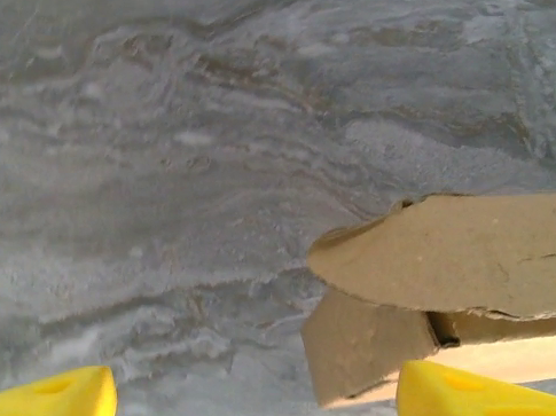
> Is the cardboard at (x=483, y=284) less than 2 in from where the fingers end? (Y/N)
N
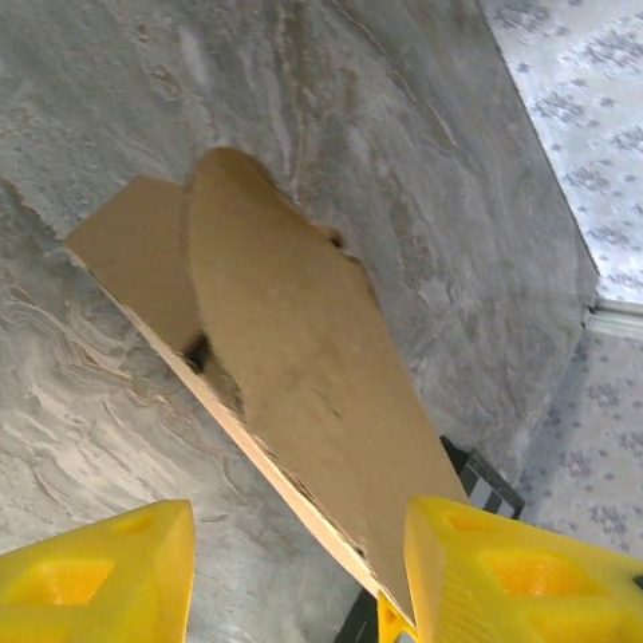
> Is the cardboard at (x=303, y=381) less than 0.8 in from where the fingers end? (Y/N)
N
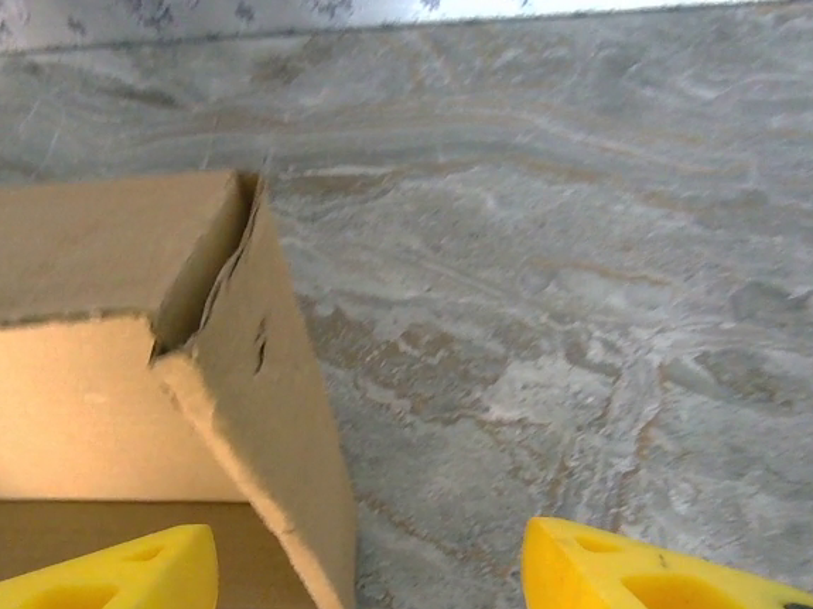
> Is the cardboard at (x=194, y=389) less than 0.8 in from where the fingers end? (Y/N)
N
